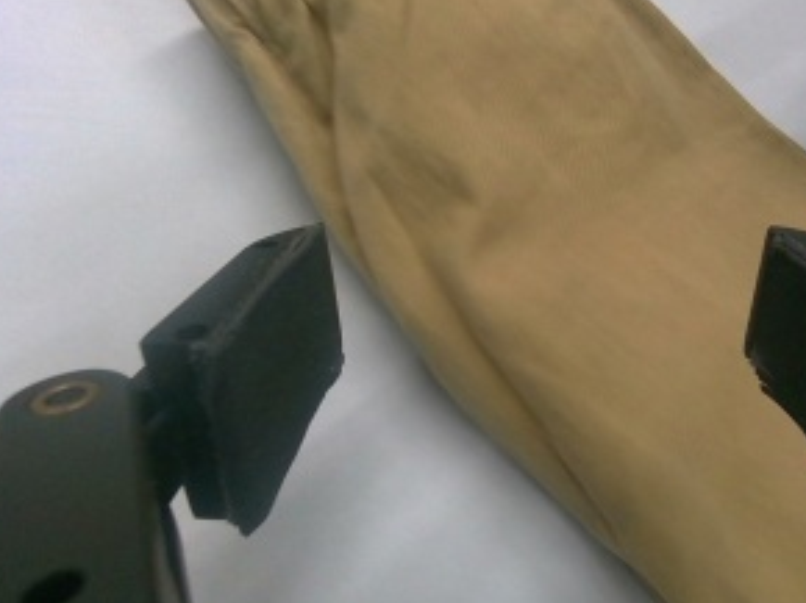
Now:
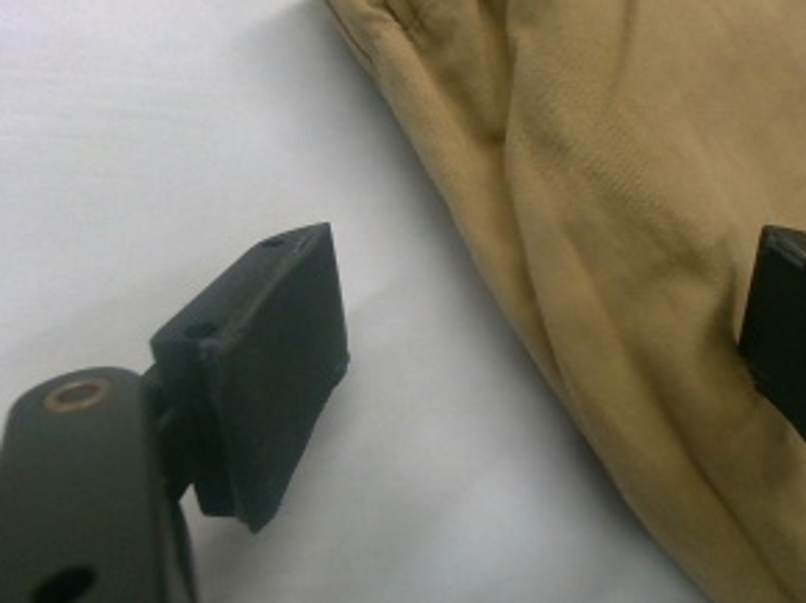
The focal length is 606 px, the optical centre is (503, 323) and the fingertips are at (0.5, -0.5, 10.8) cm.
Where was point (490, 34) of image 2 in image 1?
[321, 43]
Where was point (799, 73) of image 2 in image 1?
[564, 57]
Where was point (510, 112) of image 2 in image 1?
[334, 96]
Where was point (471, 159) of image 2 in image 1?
[312, 133]
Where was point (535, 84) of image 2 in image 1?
[346, 74]
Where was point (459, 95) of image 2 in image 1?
[303, 88]
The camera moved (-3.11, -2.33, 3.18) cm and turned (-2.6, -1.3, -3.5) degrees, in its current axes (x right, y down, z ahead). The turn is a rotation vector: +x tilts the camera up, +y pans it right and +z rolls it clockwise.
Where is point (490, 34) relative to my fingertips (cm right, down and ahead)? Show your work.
In image 1: (321, 43)
Lens distortion: small
Without the rotation = (321, 43) rotated by (2.6, 1.3, 3.5) degrees = (350, 0)
Disparity in x = 350 - 490 = -140 px
Pixels from centre = 350 - 503 = -153 px
Depth = (focal length × move right - pixels from centre × move ahead) / disparity = (606 × (-3.11) - (-153) × 3.18) / (-140) = (-1884.66 - (-486.54)) / (-140) = -1398.12 / (-140) = 10.0 cm
Right of the camera = (x - centre x) × depth / focal length = (490 - 503) × 10.0 / 606 = -0.2 cm
Down from the camera = (y - centre y) × depth / focal length = (34 - 323) × 10.0 / 606 = -4.8 cm
Offset = (right, down, depth) - fingertips = (-0.2, -4.8, 10.0) - (0.5, -0.5, 10.8) = (-0.7, -4.3, -0.8) cm
Between the fingers? no
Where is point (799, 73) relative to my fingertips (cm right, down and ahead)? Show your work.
In image 1: (564, 57)
Lens distortion: small
Without the rotation = (564, 57) rotated by (2.6, 1.3, 3.5) degrees = (597, 27)
Disparity in x = 597 - 799 = -202 px
Pixels from centre = 597 - 503 = 94 px
Depth = (focal length × move right - pixels from centre × move ahead) / disparity = (606 × (-3.11) - 94 × 3.18) / (-202) = (-1884.66 - 298.92) / (-202) = -2183.58 / (-202) = 10.8 cm
Right of the camera = (x - centre x) × depth / focal length = (799 - 503) × 10.8 / 606 = 5.3 cm
Down from the camera = (y - centre y) × depth / focal length = (73 - 323) × 10.8 / 606 = -4.5 cm
Offset = (right, down, depth) - fingertips = (5.3, -4.5, 10.8) - (0.5, -0.5, 10.8) = (4.8, -4.0, 0.0) cm
Between the fingers? no
